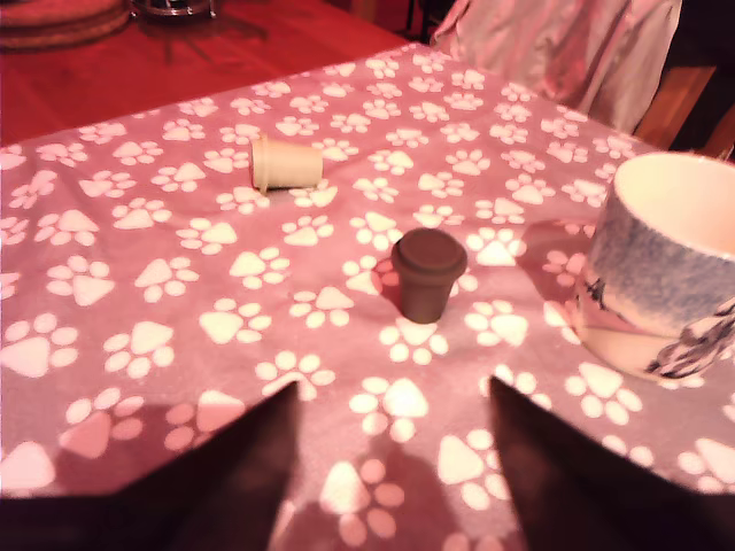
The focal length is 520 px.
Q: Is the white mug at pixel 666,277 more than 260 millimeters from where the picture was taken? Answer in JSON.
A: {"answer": false}
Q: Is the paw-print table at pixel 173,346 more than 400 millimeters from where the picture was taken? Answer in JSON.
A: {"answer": false}
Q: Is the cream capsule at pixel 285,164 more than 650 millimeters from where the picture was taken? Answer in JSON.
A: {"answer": false}
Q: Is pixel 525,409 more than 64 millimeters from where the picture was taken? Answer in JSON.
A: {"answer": true}
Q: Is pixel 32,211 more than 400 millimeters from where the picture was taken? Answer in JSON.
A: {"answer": false}
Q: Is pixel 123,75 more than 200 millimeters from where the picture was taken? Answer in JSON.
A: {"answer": true}
